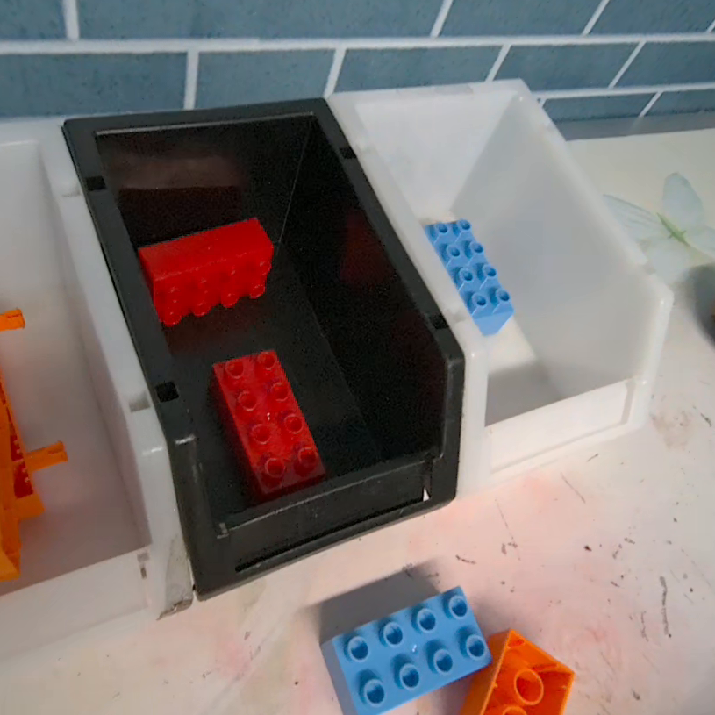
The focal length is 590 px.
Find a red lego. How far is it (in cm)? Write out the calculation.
Pixel: (252, 386)
Edge pixels: (235, 435), (299, 408)
Apparent size = √((299 - 235)² + (435 - 408)²) = 69 px
Physical size ≈ 3.1 cm
Depth = focal length · physical size / apparent size = 590 · 3.1 / 69 = 26.5 cm
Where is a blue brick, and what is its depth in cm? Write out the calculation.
Pixel: (410, 654)
Edge pixels: (334, 685), (476, 627)
Apparent size = √((476 - 334)² + (685 - 627)²) = 153 px
Physical size ≈ 6.5 cm
Depth = focal length · physical size / apparent size = 590 · 6.5 / 153 = 25.1 cm
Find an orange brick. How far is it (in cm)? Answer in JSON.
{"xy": [515, 701], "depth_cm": 23.9}
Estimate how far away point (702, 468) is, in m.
0.340
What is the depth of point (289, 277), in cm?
32.6
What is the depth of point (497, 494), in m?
0.302
